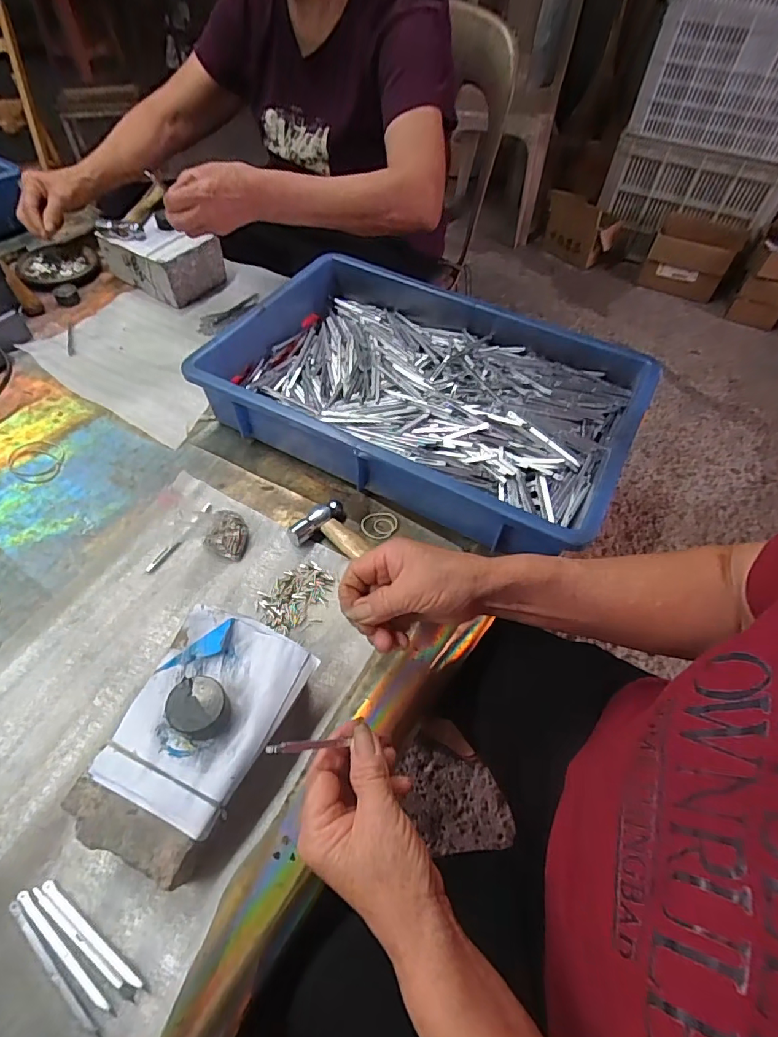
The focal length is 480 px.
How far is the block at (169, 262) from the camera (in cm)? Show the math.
Endpoints: (96, 235), (226, 281)
True span ≈ 20.3 cm
Span in the image = √((226 − 96)² + (281 − 235)²) = 138 px
Distance = focal length × true span ÷ span in the image = 480 × 20.3 ÷ 138 = 70.6 cm
